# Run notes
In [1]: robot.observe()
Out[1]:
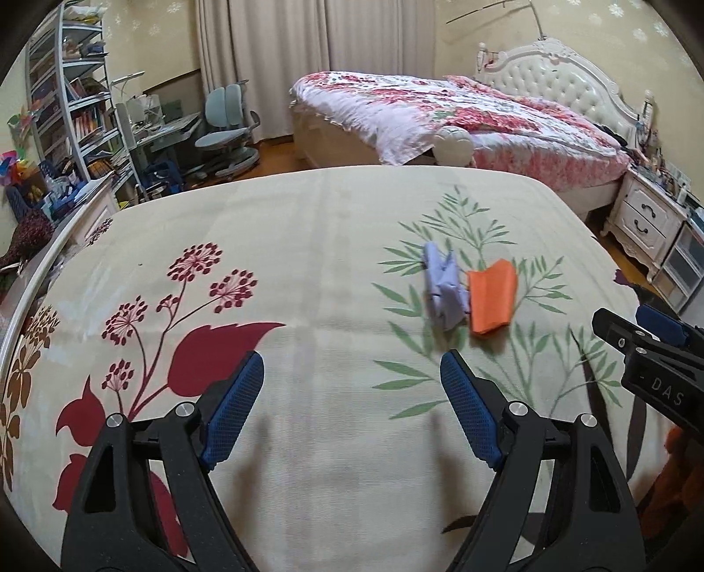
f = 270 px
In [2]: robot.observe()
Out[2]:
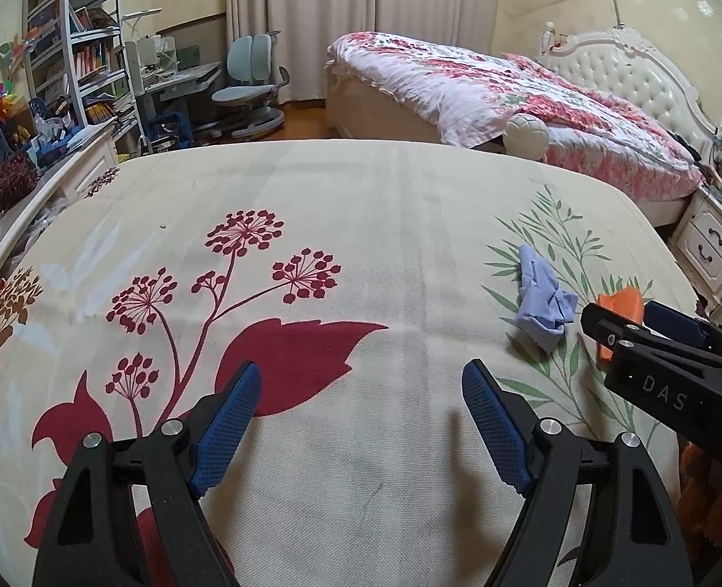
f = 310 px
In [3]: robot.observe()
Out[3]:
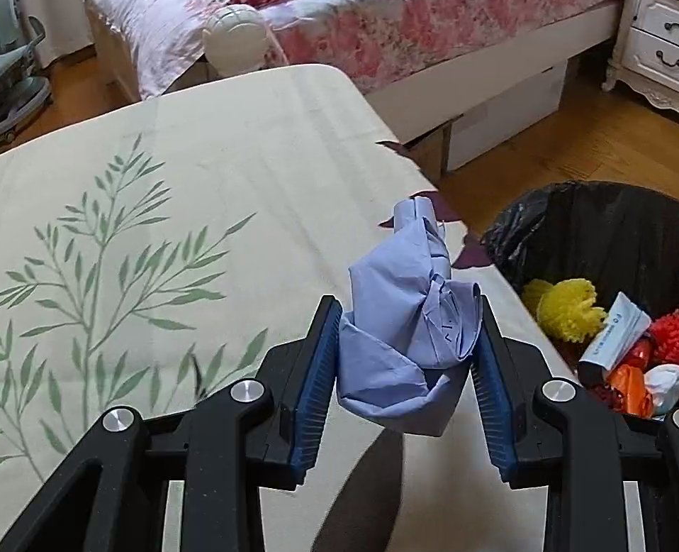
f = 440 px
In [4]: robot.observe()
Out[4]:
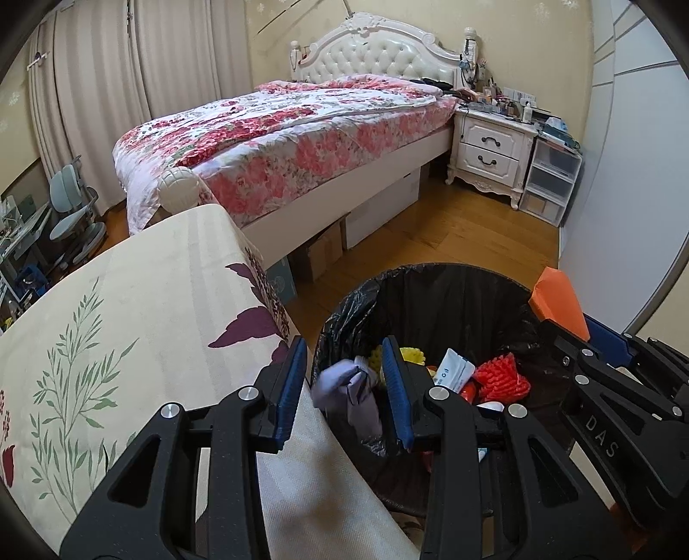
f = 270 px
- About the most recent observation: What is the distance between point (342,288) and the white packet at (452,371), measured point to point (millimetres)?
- 802 millimetres
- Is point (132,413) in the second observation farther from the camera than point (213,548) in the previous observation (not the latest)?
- yes
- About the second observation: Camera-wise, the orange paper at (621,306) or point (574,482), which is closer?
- point (574,482)
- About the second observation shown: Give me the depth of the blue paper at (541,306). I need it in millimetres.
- 137 millimetres
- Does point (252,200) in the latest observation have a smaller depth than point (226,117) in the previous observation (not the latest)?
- no
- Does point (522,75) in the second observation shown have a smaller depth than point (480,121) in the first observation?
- no
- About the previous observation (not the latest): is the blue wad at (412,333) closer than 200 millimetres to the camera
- yes
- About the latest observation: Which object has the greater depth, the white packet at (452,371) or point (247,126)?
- point (247,126)
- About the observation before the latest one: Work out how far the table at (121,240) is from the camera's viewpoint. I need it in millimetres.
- 235 millimetres
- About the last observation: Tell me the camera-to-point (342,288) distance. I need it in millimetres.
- 1050 millimetres
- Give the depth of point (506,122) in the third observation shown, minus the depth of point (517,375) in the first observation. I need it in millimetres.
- 1104 millimetres
